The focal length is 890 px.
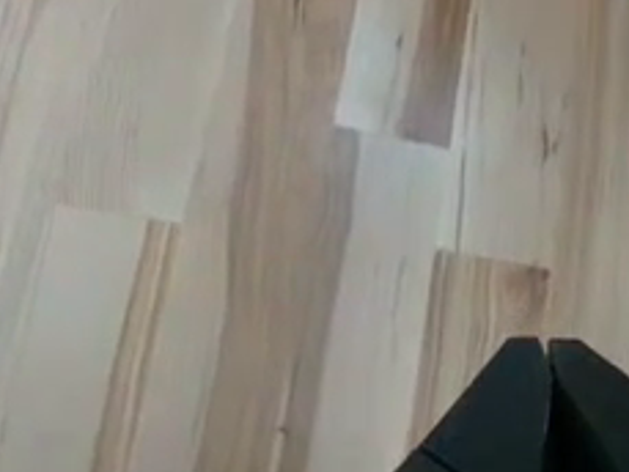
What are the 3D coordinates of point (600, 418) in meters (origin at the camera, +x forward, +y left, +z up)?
(0.078, -0.026, -0.017)

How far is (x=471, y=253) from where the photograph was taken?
1.063ft

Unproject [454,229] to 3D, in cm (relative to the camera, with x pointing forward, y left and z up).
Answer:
(32.6, -5.2, 0.3)

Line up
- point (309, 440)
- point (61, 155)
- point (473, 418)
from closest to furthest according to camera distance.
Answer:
point (473, 418)
point (309, 440)
point (61, 155)

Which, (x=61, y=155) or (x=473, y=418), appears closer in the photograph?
(x=473, y=418)

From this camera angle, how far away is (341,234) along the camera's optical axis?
324mm

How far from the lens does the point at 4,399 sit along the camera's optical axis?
0.305 meters

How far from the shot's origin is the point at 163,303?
1.033 ft

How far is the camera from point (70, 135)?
0.329m

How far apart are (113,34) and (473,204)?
145mm

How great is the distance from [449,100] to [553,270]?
77 mm

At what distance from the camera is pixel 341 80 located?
0.339 metres

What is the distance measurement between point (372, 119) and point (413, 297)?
0.069 meters

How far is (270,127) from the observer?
0.333 metres

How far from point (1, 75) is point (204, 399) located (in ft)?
0.439

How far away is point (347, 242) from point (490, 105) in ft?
0.258

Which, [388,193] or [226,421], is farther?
[388,193]

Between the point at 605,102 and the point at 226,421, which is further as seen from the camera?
the point at 605,102

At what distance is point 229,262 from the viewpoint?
1.049ft

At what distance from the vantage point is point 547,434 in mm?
76

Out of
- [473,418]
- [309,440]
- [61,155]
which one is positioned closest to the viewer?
[473,418]

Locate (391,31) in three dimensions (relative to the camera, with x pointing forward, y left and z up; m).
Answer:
(0.346, -0.031, 0.079)

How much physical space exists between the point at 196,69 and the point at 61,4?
53 mm
